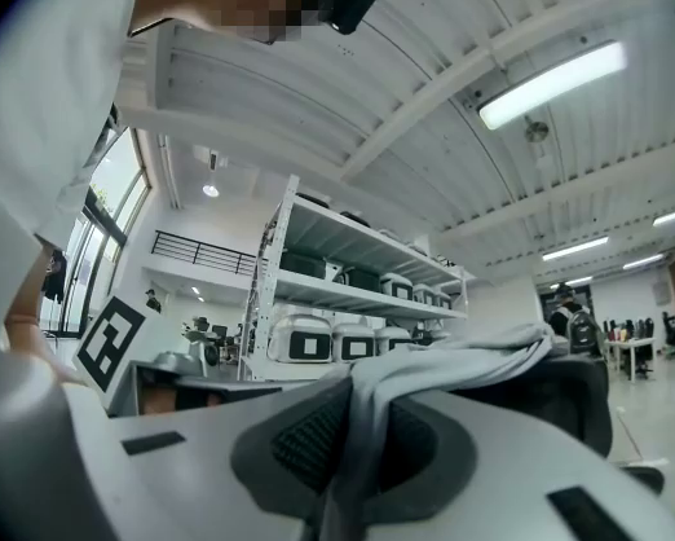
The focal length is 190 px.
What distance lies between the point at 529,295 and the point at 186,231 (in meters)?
9.810

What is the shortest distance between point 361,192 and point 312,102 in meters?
0.983

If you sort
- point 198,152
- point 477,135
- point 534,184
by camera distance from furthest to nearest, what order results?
point 198,152 > point 534,184 > point 477,135

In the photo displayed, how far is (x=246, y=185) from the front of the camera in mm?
5291

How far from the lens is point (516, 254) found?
9.805 feet

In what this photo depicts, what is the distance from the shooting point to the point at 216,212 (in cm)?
612.4

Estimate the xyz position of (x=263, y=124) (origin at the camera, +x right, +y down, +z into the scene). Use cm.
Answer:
(-72.2, -135.1, 155.8)

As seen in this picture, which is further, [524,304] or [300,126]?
[524,304]

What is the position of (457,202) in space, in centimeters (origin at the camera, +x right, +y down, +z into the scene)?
(155.1, -91.7, 220.4)

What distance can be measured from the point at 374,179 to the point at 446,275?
1.335 metres

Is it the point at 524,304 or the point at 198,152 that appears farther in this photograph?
the point at 198,152

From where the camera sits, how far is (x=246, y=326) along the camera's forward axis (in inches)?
48.05

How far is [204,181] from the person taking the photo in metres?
5.178

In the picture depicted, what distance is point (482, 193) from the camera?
76.55 inches

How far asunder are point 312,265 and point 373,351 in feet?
2.212

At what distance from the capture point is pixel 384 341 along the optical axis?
1.275 meters

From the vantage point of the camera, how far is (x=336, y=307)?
1623mm

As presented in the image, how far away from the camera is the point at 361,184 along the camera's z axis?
203.4 cm

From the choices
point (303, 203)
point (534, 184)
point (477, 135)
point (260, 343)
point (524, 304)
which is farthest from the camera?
point (524, 304)

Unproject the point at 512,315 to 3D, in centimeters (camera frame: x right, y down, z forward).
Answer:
(419.4, 106.3, 352.3)

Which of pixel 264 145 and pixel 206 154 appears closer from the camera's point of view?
pixel 264 145

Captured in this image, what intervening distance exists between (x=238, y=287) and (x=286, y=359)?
5.925 m

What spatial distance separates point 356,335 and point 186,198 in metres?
7.612
